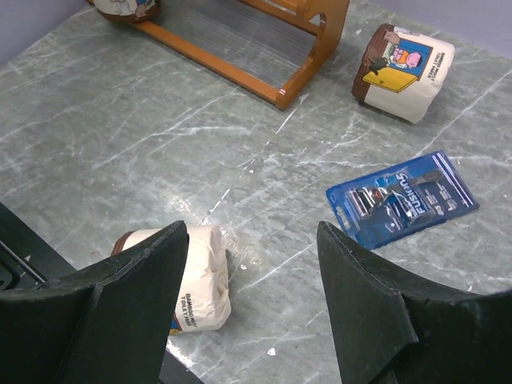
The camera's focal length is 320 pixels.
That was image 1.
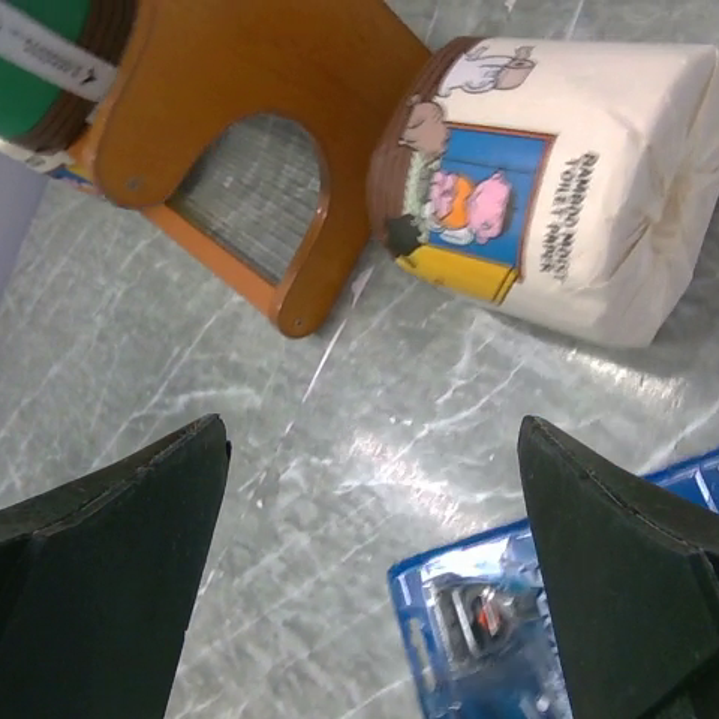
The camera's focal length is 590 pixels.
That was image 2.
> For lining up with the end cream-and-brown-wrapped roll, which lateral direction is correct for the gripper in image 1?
right
